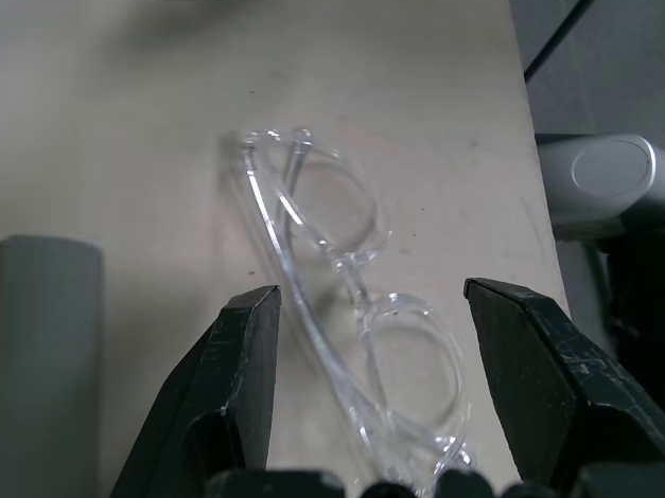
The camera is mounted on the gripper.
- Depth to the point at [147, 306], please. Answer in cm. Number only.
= 13.4
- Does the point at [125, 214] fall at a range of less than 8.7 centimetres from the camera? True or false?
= False.
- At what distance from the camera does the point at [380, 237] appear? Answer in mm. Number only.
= 163
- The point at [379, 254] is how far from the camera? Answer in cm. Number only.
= 16.1
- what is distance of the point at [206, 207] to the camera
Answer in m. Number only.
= 0.149
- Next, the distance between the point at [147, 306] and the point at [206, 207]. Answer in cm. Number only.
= 4.0
